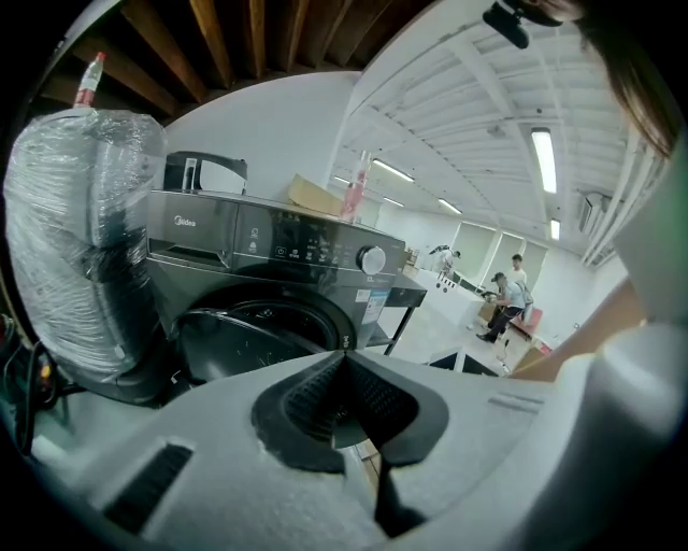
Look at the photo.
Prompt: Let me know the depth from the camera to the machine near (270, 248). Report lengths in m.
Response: 0.28 m

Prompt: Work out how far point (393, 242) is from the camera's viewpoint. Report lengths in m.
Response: 0.39 m

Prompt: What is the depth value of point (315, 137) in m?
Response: 1.34 m

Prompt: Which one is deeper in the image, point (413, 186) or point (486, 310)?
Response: Point (413, 186)

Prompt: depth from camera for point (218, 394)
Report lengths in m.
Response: 0.05 m

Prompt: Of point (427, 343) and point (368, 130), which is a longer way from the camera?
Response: Point (368, 130)

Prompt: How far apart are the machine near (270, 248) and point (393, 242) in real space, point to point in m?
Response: 0.28 m

